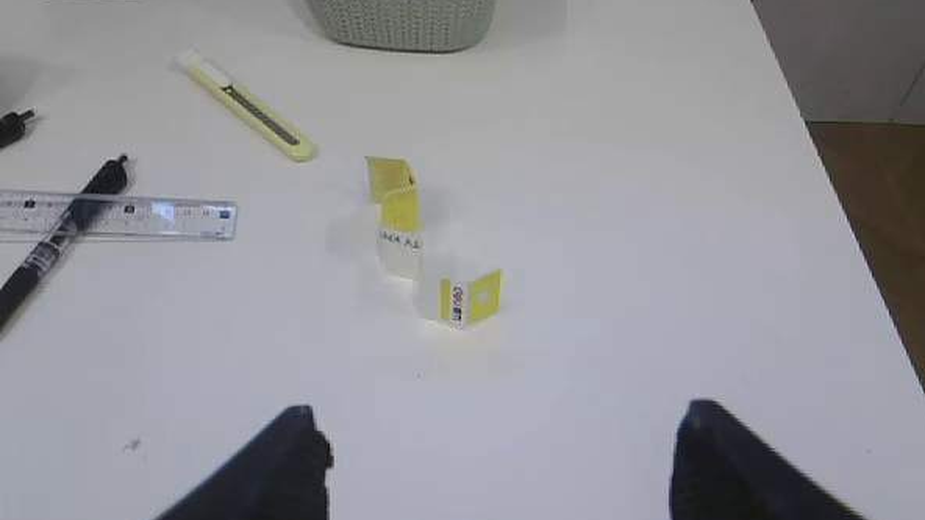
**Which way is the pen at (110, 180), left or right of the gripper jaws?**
left

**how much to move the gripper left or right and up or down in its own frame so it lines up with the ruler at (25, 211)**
0.250 m left, 0.074 m down

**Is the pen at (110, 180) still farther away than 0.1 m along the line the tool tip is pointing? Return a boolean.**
true

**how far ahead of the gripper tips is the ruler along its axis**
0.301 m

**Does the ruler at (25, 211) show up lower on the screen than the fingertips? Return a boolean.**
false

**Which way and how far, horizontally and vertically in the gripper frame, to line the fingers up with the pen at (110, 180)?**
0.217 m left, 0.067 m down

